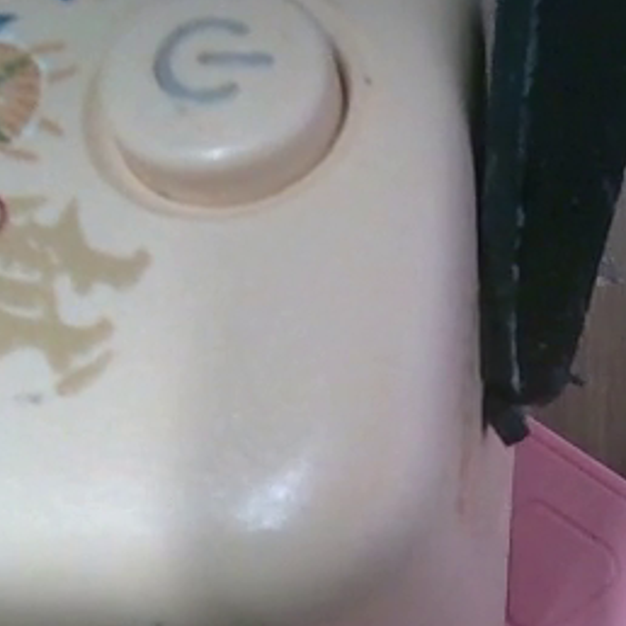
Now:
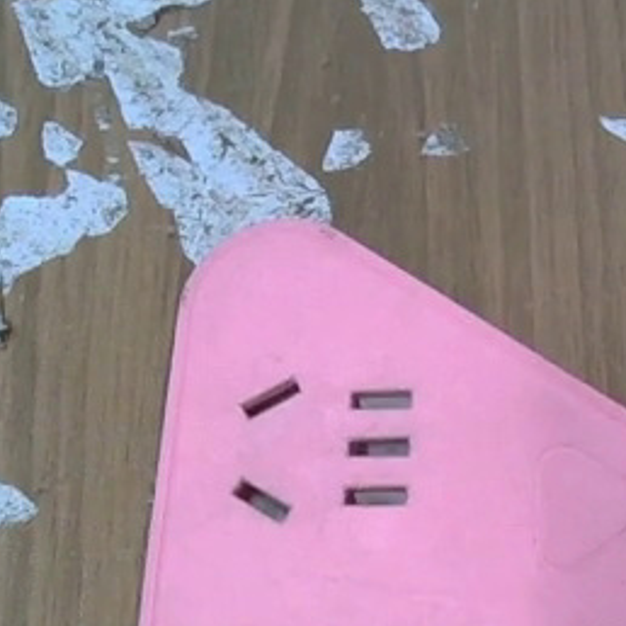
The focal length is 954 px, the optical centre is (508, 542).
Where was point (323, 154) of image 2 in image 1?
hidden
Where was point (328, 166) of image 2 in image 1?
hidden
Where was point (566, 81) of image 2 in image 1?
out of view
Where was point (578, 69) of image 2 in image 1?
out of view
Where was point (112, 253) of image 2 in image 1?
hidden
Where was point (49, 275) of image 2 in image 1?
hidden
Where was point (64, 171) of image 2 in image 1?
hidden
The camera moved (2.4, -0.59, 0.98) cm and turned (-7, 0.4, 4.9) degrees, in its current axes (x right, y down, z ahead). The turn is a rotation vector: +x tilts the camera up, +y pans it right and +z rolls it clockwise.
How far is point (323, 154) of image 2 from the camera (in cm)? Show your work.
Same point in image 1: hidden, so can't triangulate
Depth by eye ≈ 16.9 cm
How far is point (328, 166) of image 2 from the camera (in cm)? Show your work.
Same point in image 1: hidden, so can't triangulate
Depth by eye ≈ 16.8 cm
